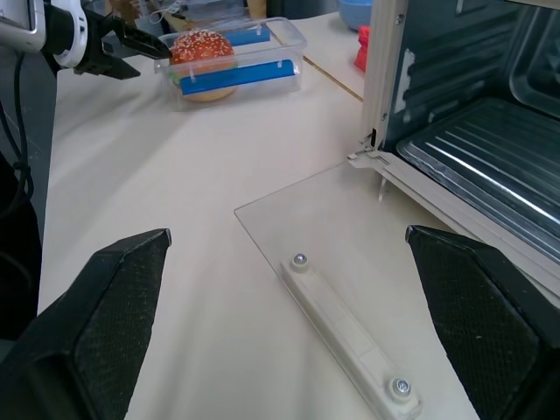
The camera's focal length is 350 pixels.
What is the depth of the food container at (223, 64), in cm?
43.4
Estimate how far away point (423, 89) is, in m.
0.299
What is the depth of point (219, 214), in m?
0.319
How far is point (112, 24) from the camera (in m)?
0.388
